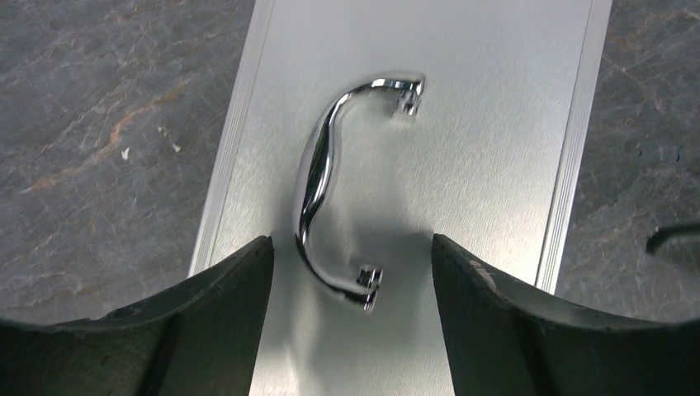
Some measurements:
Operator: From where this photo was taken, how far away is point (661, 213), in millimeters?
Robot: 305 mm.
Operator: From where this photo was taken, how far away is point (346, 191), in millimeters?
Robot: 153 mm.
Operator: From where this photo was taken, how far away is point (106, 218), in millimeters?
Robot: 318 mm.
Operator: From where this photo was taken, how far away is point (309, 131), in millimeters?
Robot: 155 mm.
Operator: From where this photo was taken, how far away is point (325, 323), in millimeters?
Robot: 151 mm.
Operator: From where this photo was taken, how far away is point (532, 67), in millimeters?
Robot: 153 mm.
